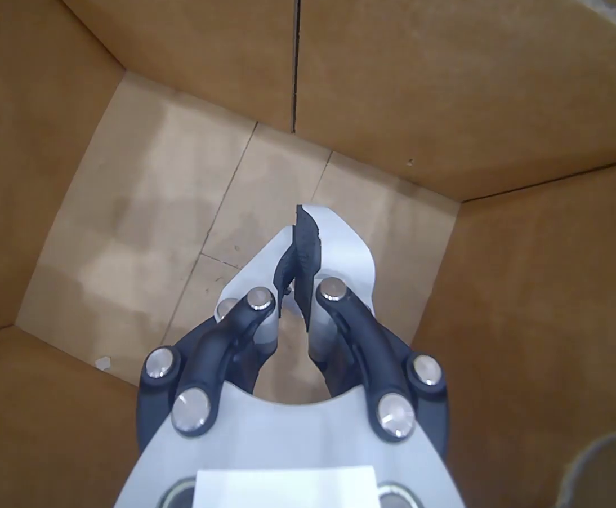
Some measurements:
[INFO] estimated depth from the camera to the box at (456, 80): 9.3cm
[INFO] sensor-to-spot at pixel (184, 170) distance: 20.0cm
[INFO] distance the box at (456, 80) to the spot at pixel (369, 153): 9.2cm
